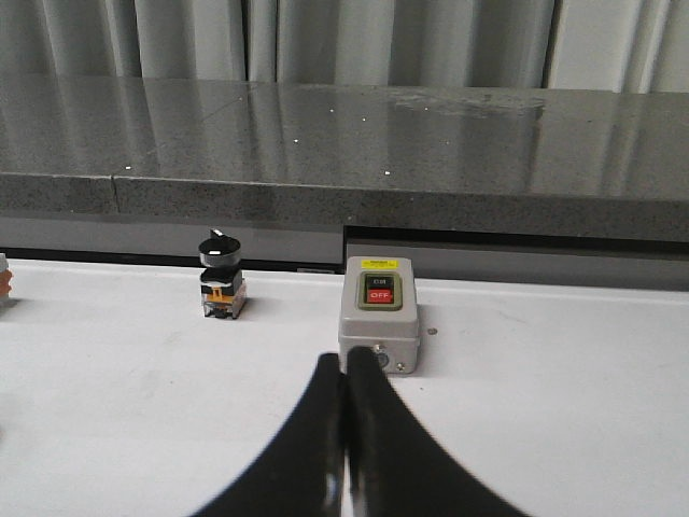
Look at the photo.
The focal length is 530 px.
Q1. Not the pixel distance, the real one: how far is point (612, 189) from point (570, 459)?
A1. My estimate is 0.271 m.

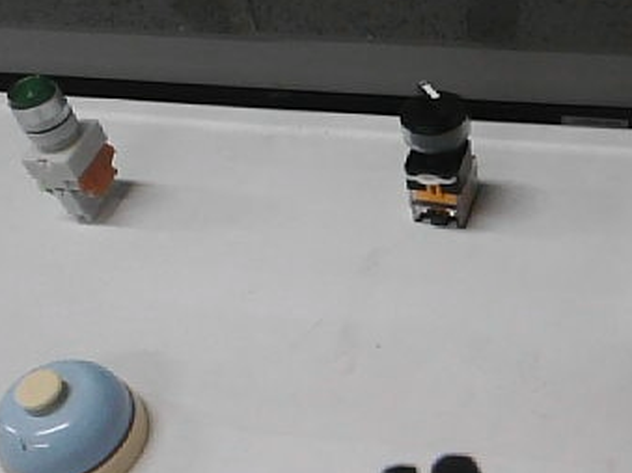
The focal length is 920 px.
Q2. Not the pixel distance, the real one: how far is point (509, 142) from point (250, 25)?
A2. My estimate is 0.162 m.

